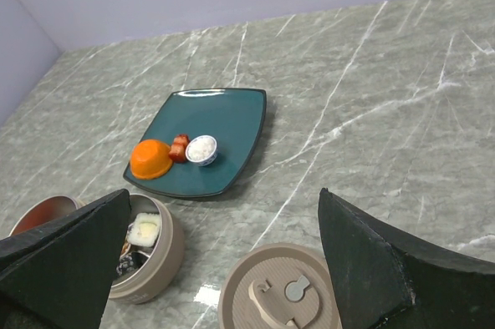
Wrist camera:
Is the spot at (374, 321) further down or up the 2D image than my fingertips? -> down
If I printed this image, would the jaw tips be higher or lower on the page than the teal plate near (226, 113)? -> lower
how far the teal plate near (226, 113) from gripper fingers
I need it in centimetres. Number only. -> 33.2
